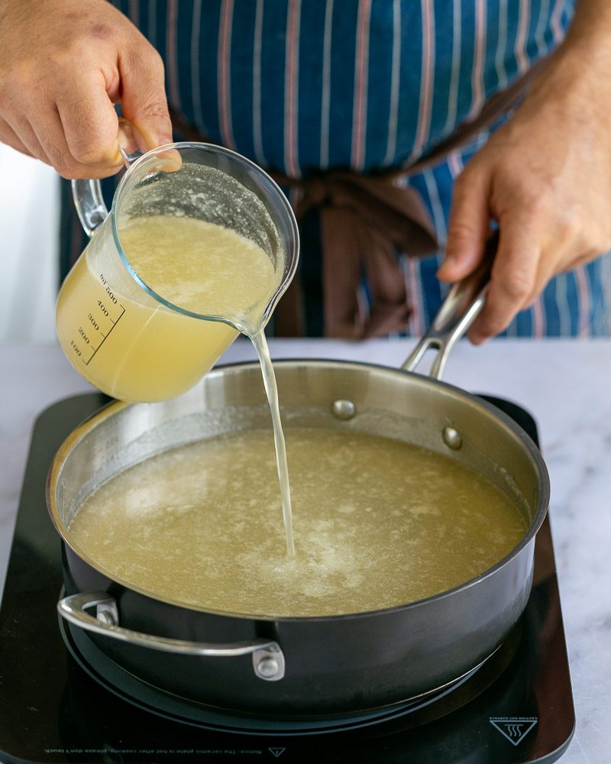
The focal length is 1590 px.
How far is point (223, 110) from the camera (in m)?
1.166
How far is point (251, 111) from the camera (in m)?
1.162
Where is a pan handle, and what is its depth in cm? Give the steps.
Location: (112, 629)
Edge pixels: (57, 605), (283, 666)
Apparent size = √((283 − 57)² + (666 − 605)²) = 234 px
True size ≈ 10.7 cm
Distance = focal length × true size ÷ apparent size = 1590 × 10.7 ÷ 234 = 72.7 cm
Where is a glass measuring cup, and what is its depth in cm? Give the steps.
Location: (147, 302)
Edge pixels: (92, 383), (253, 163)
Apparent size = √((253 − 92)² + (383 − 163)²) = 273 px
True size ≈ 14.5 cm
Distance = focal length × true size ÷ apparent size = 1590 × 14.5 ÷ 273 = 84.5 cm
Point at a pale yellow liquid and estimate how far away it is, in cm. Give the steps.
Location: (338, 526)
Edge pixels: (69, 529), (525, 522)
Apparent size = √((525 − 69)² + (529 − 522)²) = 456 px
True size ≈ 25.7 cm
Distance = focal length × true size ÷ apparent size = 1590 × 25.7 ÷ 456 = 89.6 cm
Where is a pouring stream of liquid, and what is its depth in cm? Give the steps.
Location: (277, 434)
Edge pixels: (261, 328), (293, 555)
Apparent size = √((293 − 261)² + (555 − 328)²) = 229 px
True size ≈ 12.4 cm
Distance = focal length × true size ÷ apparent size = 1590 × 12.4 ÷ 229 = 86.1 cm
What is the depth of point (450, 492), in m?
0.936
